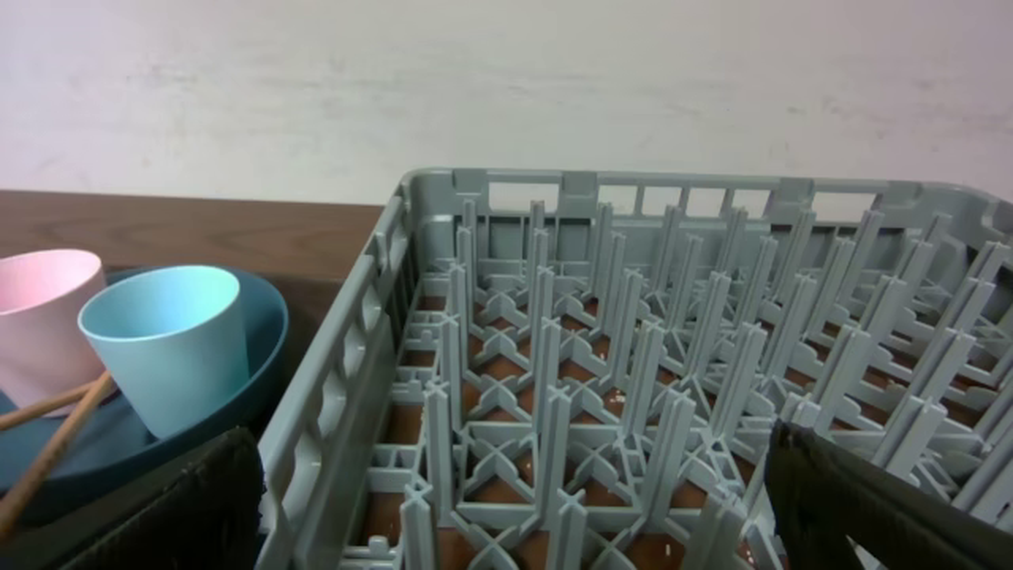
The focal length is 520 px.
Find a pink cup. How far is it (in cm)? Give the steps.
Pixel: (51, 279)
Opposite edges: (53, 250), (53, 395)
Size in pixels = 395 - 250 = 145 px
Real size: about 8.7 cm
Distance = focal length * real size / size in pixels = 520 * 8.7 / 145 = 31.2 cm
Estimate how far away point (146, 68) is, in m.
0.55
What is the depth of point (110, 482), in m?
0.23
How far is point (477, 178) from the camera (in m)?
0.43
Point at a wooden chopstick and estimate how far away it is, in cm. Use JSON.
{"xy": [34, 474], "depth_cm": 21.7}
